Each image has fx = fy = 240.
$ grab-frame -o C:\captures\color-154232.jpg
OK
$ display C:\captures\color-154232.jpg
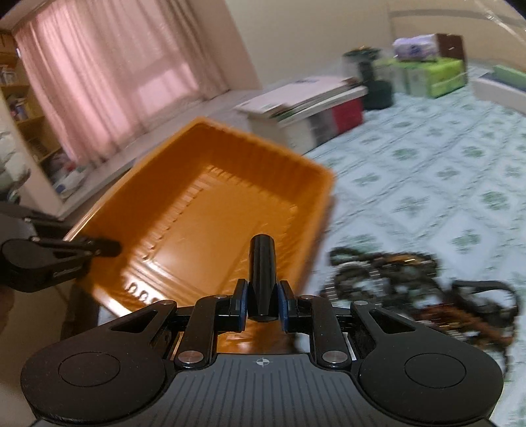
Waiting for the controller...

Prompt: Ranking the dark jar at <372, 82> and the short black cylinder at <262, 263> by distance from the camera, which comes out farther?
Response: The dark jar

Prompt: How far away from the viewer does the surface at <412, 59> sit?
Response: Roughly 0.50 m

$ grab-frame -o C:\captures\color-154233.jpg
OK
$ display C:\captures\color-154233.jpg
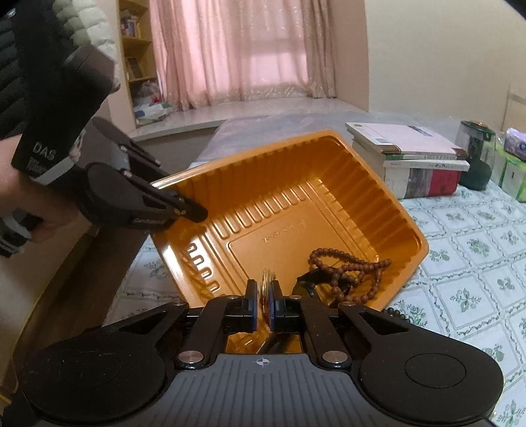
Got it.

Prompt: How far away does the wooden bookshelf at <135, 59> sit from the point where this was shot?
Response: Roughly 1.49 m

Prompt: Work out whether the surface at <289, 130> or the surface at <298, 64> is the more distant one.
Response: The surface at <298, 64>

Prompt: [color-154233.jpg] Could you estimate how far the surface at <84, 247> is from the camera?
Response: Roughly 1.20 m

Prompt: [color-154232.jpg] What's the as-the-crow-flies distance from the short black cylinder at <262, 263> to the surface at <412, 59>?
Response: Roughly 0.77 m

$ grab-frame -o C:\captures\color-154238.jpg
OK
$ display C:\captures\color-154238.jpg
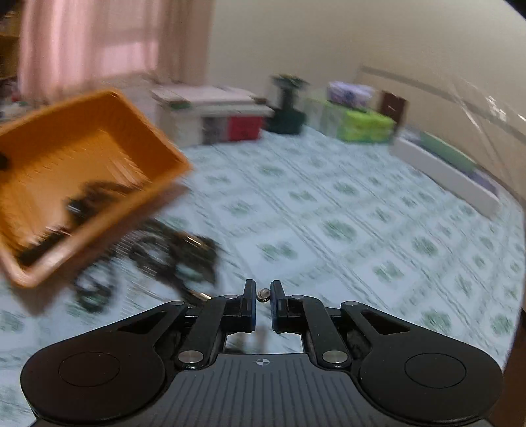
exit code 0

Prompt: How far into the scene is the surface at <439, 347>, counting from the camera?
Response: Roughly 0.05 m

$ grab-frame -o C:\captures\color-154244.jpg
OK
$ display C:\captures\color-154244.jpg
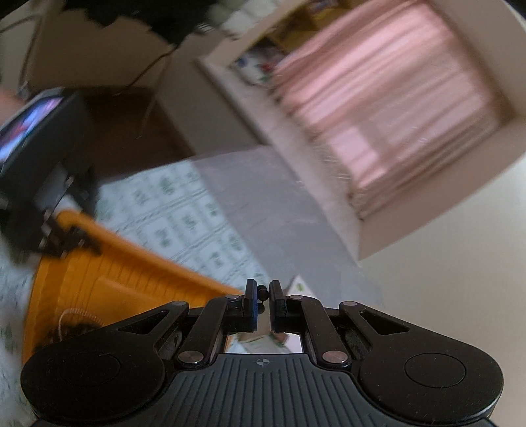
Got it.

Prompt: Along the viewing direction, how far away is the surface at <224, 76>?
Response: Roughly 1.24 m

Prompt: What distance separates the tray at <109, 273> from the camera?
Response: Roughly 0.26 m

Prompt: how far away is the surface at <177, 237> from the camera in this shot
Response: Roughly 0.45 m

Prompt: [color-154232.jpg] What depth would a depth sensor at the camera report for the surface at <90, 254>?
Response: Roughly 0.17 m

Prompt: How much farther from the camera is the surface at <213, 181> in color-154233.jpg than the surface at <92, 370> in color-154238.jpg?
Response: 0.20 m

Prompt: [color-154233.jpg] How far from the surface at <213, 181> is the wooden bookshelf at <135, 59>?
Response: Roughly 2.11 m

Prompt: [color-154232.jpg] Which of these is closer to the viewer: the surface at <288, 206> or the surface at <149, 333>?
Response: The surface at <149, 333>

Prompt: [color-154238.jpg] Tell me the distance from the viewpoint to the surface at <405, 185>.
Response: Roughly 0.47 m

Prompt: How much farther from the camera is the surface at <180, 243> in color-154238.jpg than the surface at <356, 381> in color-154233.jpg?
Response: 0.17 m

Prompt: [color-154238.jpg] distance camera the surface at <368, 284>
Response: Roughly 0.24 m

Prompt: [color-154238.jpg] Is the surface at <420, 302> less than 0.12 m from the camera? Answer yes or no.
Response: No

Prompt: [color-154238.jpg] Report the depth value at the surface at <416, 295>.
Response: Roughly 0.23 m

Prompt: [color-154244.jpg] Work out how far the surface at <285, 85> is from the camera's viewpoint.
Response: Roughly 1.71 m

